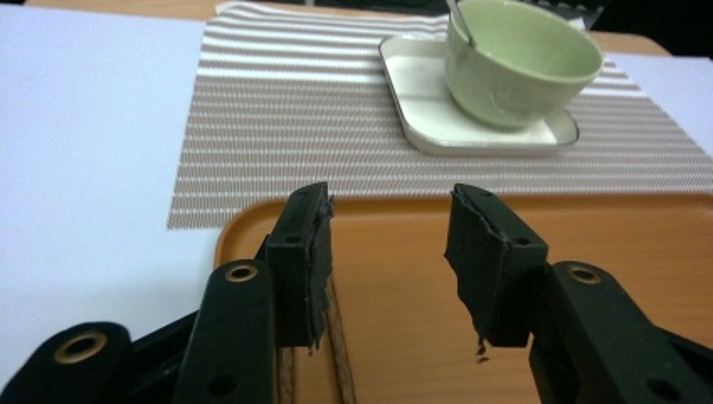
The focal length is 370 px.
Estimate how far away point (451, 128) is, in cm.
29.5
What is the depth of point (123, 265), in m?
0.189
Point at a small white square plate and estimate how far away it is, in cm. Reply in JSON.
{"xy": [441, 130], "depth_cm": 29.2}
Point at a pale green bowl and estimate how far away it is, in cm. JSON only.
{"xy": [515, 78], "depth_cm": 24.5}
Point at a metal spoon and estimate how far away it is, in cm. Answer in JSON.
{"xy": [459, 15], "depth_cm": 28.6}
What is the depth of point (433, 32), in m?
0.407
